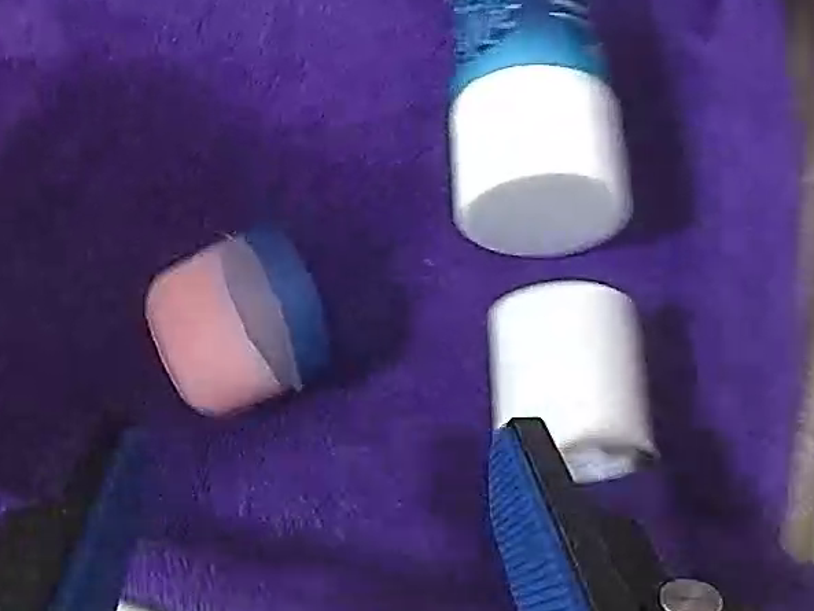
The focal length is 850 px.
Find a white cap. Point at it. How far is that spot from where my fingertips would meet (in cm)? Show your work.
Where the fingertips would meet: pixel (326, 453), depth ~ 12.9 cm
White cap: pixel (564, 342), depth ~ 14.7 cm
Forward = object depth - fingertip depth = 14.7 - 12.9 = 1.8 cm
Right of the fingertips ~ 4.3 cm
Down from the fingertips ~ -1.4 cm
Straight-line distance = sqrt(forward**2 + right**2 + down**2) = sqrt(1.8**2 + 4.3**2 + (-1.4)**2) = 4.9 cm
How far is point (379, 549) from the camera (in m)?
0.16
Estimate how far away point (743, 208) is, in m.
0.16
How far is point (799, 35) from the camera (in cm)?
20.8
